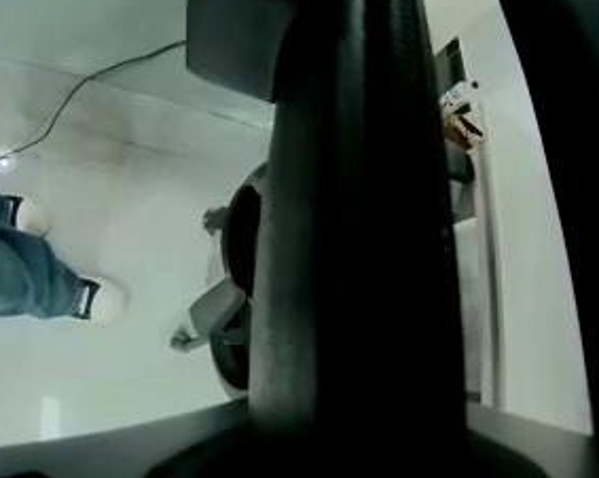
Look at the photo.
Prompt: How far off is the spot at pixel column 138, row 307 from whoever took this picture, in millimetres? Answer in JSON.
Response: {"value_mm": 951}

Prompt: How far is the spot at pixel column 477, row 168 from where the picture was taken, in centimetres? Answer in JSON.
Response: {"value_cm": 67.0}

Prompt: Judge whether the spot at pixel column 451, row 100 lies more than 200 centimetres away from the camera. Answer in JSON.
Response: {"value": false}

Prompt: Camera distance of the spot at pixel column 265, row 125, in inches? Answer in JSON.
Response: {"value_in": 44.8}

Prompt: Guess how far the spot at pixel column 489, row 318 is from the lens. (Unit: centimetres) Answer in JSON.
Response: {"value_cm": 56.5}

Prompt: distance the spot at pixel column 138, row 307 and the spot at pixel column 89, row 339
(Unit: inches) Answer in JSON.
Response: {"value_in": 6.9}

